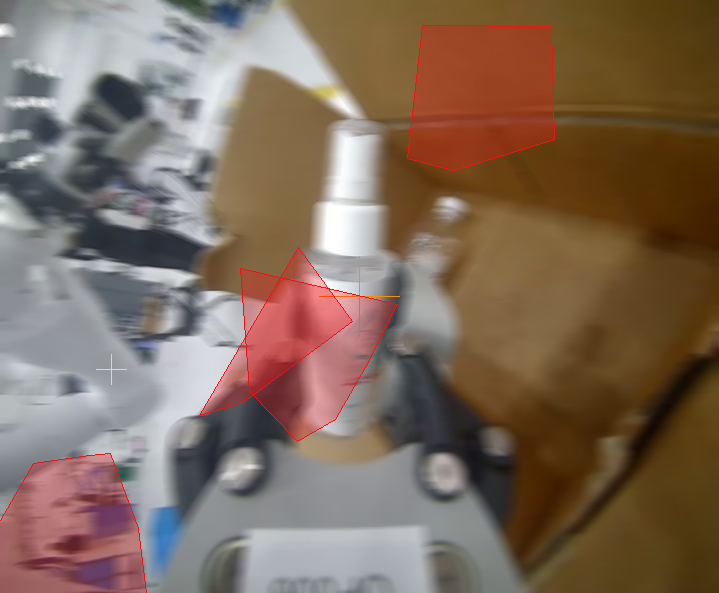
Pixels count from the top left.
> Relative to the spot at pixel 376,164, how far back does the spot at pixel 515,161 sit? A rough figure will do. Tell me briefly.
11 cm more distance.
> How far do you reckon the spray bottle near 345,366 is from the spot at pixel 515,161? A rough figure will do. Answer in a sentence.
It's about 22 cm.
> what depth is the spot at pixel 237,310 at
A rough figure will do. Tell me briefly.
Roughly 248 cm from the viewpoint.
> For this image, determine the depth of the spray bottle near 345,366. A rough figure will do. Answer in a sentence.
It's about 12 cm away.
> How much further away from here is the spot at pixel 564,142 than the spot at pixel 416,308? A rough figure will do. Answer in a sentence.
I'd say 6 cm.
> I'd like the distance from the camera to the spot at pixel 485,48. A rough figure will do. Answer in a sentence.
It's 14 cm away.
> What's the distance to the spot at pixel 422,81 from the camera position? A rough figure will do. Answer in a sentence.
The depth is 19 cm.
